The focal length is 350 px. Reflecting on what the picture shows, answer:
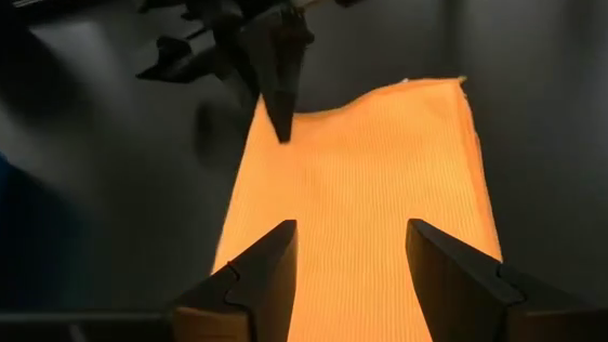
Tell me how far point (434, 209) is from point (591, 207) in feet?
0.270

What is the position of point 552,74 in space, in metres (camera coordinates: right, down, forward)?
(0.185, -0.072, 0.251)

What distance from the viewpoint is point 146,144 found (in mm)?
300

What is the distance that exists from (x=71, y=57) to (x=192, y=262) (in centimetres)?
34.4

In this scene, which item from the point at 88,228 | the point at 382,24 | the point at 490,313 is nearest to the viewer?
the point at 490,313

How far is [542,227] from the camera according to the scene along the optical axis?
18.0cm

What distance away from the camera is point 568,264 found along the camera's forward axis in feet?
0.542

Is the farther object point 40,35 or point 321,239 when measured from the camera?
point 40,35

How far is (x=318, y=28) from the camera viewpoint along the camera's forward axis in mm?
356

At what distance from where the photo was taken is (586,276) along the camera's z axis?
6.28 inches

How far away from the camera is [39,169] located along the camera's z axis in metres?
0.310

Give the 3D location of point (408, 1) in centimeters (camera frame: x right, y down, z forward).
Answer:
(10.7, -17.3, 35.4)

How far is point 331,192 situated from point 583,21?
0.262 meters

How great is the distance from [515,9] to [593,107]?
139 mm

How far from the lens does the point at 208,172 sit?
0.267 m

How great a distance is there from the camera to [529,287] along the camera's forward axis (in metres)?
0.062

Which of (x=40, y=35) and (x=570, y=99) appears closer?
(x=570, y=99)

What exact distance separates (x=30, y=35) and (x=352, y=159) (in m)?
0.490

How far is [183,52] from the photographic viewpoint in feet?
0.853

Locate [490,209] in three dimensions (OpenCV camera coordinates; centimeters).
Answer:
(10.7, 2.2, 19.5)

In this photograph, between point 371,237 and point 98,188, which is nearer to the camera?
point 371,237

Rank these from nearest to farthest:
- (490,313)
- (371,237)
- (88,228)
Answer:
(490,313) < (371,237) < (88,228)

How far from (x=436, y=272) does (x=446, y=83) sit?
0.214 metres
